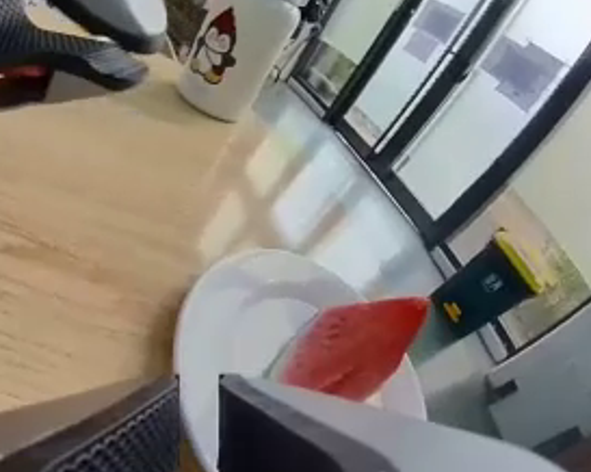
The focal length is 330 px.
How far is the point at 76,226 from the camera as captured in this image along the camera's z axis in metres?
0.13

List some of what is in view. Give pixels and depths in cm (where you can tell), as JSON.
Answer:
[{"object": "round white plate", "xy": [245, 304], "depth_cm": 15.5}, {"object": "red wedge-shaped watermelon slice", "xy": [356, 341]}]

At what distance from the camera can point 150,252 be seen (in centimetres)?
14.4

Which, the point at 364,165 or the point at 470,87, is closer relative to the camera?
the point at 470,87

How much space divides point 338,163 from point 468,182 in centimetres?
94.3

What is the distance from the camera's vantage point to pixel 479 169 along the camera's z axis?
221.7 cm

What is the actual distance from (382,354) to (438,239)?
8.047 ft

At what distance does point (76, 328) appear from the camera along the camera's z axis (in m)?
0.10

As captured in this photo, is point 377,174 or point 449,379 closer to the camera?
point 449,379

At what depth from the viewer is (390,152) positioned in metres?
2.71

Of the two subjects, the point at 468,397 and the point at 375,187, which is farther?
the point at 375,187

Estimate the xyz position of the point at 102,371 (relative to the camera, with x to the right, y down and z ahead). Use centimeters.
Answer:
(-6.5, 5.0, 9.7)

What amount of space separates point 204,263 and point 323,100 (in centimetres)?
357.2

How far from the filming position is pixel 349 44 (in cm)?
315.7

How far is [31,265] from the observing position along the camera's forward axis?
101mm

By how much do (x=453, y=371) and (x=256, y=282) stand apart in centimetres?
180.9

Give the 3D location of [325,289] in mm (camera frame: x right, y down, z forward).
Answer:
(19, 32, 201)

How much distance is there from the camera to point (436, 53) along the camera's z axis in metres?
2.43
